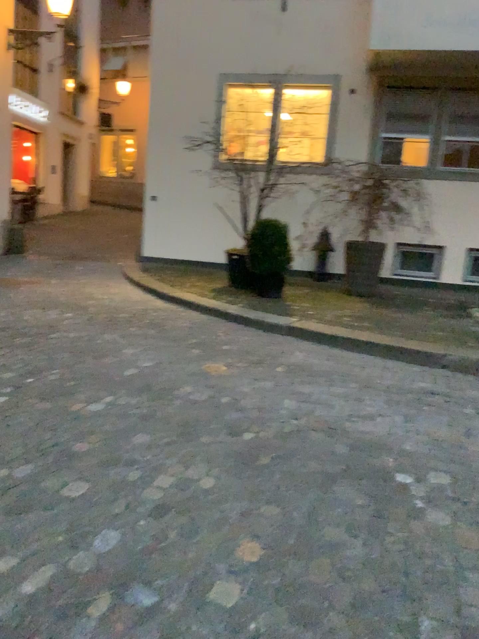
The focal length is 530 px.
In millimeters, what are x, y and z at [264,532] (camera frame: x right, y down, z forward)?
(102, 859, 2072)

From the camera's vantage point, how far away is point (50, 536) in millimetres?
1940

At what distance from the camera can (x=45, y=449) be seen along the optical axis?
258 centimetres

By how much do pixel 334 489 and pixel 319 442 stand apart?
1.64ft

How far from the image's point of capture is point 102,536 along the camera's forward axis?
77.4 inches

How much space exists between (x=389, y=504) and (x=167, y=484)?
996 mm

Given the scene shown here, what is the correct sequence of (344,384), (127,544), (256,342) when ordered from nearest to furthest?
(127,544), (344,384), (256,342)

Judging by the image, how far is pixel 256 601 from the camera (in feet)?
5.63

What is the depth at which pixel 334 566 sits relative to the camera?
1.91 metres

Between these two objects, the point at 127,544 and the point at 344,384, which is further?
the point at 344,384

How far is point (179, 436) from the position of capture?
2844 millimetres

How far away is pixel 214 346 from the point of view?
4625 millimetres

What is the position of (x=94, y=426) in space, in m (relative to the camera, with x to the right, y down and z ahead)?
(-0.78, 0.62, 2.87)

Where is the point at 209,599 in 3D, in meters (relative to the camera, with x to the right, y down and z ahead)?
(-0.09, 0.92, 1.71)

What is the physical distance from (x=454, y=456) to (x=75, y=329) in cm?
339

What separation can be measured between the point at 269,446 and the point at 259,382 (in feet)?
3.30

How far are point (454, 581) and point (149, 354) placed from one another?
9.33 ft

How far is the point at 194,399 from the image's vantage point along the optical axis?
337 centimetres

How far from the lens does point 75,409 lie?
10.1ft

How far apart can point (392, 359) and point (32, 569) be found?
3794mm

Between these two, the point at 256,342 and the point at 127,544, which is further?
the point at 256,342

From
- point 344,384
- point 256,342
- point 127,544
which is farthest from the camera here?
point 256,342
